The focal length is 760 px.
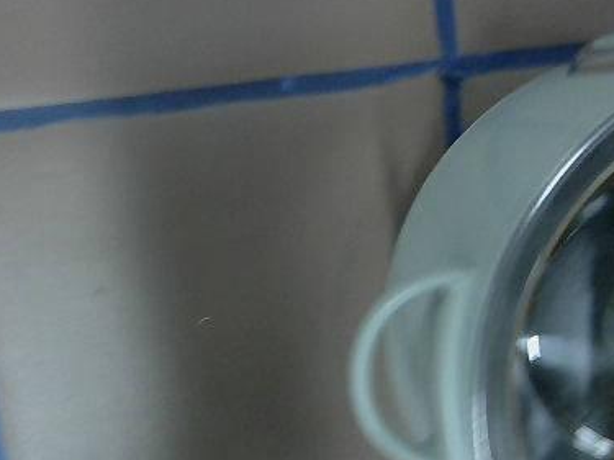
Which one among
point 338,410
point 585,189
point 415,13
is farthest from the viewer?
point 338,410

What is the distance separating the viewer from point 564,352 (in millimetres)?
349

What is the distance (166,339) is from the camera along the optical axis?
0.379 m

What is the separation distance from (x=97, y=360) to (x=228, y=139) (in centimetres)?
12.8

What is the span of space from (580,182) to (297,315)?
0.546 feet

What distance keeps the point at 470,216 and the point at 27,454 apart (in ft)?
0.817

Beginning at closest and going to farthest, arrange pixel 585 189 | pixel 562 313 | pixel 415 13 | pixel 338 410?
pixel 585 189, pixel 562 313, pixel 415 13, pixel 338 410

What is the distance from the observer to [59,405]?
377mm

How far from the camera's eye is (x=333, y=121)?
37.3 cm

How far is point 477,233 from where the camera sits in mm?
292

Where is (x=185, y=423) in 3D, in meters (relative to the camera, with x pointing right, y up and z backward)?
(-0.062, -0.099, -0.386)

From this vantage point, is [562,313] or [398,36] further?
[398,36]

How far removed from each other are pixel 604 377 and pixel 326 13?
21.4 centimetres

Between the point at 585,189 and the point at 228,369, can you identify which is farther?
the point at 228,369

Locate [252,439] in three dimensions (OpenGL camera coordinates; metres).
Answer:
(-0.028, -0.108, -0.391)

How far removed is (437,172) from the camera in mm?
360

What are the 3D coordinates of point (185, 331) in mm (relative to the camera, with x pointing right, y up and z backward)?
(-61, -51, -379)

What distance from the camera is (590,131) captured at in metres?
0.262

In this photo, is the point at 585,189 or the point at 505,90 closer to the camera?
the point at 585,189

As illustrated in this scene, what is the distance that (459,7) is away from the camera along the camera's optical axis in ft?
1.219

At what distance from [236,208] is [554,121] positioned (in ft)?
0.512

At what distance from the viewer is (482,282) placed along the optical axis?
27.2 cm

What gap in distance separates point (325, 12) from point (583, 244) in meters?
0.162
